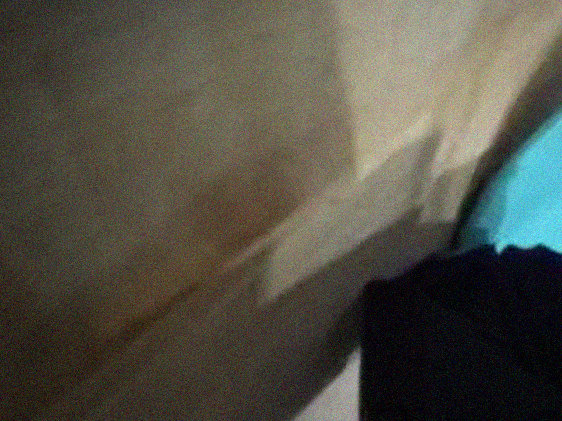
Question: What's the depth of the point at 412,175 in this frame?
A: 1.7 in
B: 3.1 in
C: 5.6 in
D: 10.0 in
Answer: C

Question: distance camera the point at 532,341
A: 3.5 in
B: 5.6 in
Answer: B

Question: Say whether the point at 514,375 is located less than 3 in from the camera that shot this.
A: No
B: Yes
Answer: A

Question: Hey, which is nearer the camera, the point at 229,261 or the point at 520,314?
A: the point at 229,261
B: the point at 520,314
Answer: A

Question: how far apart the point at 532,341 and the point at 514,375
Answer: 0.5 in.

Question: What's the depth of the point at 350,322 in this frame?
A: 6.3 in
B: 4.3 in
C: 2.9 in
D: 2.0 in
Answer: A

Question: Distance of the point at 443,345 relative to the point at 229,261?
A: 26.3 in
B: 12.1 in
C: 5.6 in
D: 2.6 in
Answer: D

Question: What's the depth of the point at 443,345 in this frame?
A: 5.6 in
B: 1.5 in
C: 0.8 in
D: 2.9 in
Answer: A

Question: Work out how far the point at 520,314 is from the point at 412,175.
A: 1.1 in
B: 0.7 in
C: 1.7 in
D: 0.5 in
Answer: C

